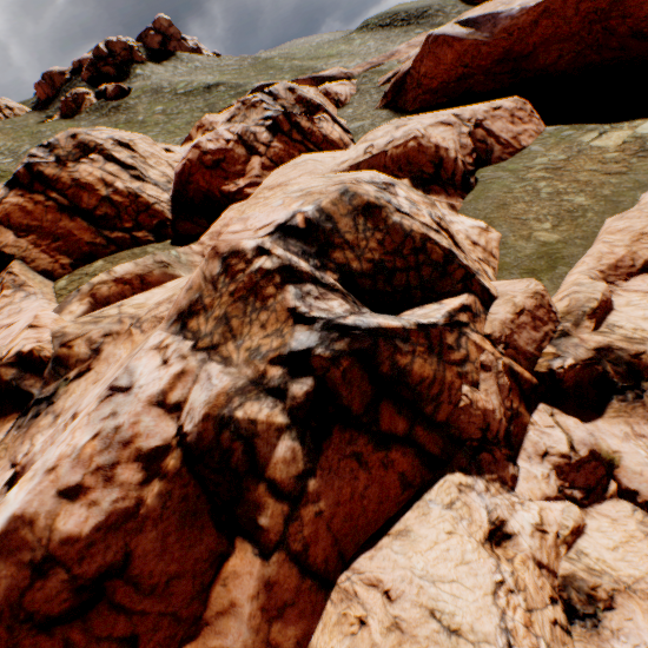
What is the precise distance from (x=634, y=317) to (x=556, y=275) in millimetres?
4625

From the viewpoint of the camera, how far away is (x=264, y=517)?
7111 mm

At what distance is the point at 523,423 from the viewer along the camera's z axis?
996cm

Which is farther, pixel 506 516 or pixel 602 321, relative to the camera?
pixel 602 321

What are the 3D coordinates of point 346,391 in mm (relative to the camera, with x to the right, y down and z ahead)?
(482, 1424, 7931)

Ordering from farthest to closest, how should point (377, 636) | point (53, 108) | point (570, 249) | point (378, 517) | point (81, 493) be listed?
point (53, 108) > point (570, 249) > point (378, 517) > point (81, 493) > point (377, 636)

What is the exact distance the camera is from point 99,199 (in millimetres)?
25481

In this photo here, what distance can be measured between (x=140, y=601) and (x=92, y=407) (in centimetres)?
390

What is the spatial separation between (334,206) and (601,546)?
10109 millimetres

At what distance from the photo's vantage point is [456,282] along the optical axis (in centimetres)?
1074

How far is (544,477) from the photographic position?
9.08m

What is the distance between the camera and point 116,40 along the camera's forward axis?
63727mm

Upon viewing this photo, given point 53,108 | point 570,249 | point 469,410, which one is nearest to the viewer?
point 469,410

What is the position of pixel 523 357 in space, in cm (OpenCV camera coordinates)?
(559, 94, 1061)

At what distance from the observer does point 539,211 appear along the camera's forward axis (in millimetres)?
18883

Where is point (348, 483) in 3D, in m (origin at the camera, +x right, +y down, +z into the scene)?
(0.49, 3.25, 7.68)

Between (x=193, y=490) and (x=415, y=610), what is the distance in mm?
4386

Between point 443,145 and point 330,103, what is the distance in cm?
2527

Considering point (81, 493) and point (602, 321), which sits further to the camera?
point (602, 321)

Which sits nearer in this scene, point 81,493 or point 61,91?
point 81,493

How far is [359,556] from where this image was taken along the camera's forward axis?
7.36m

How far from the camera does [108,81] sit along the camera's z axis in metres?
63.6

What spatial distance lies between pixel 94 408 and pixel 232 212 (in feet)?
57.7
